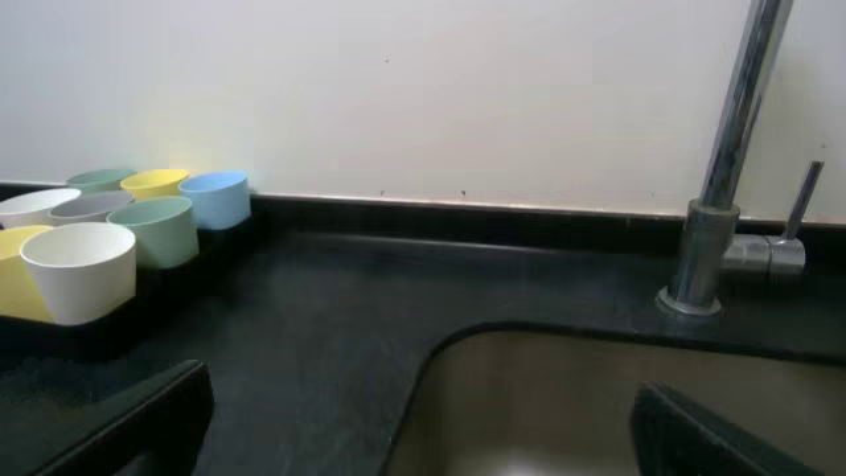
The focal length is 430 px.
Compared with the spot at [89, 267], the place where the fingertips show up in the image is lower.
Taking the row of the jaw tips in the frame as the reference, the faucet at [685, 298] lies above it.
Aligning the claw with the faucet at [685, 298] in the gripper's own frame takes 22.0 centimetres to the right and 14.1 centimetres down.
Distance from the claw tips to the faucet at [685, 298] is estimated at 34.8 centimetres.
